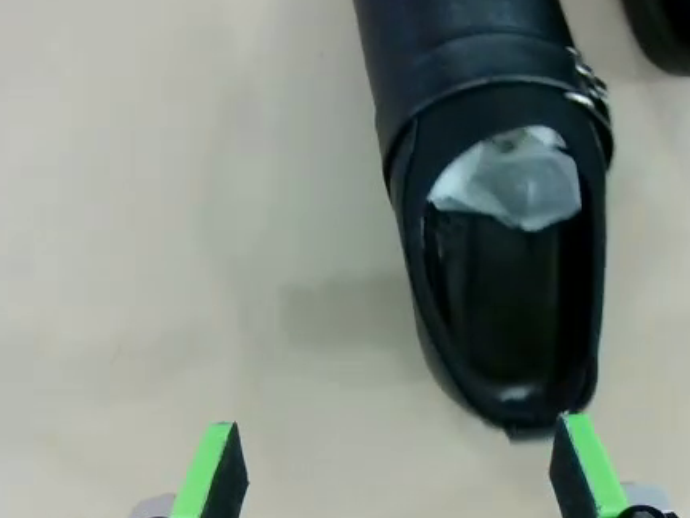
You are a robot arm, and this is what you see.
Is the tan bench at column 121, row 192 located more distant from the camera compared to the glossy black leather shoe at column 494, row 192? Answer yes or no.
Yes.
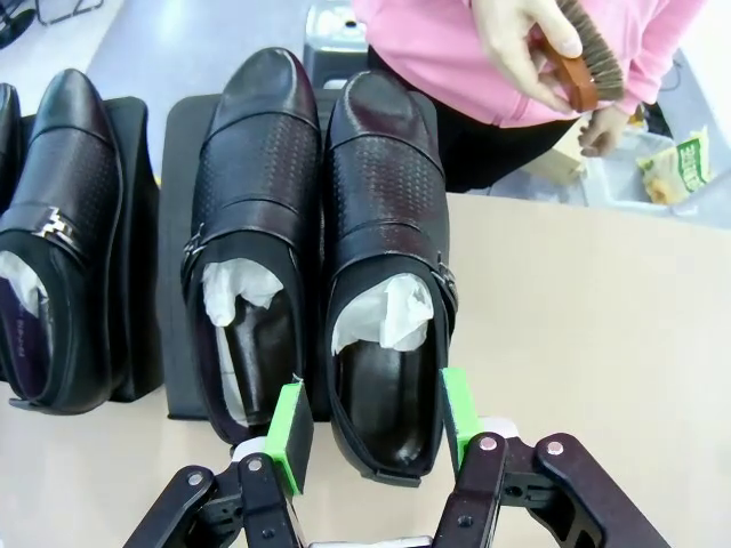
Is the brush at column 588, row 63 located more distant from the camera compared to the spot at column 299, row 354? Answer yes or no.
Yes.
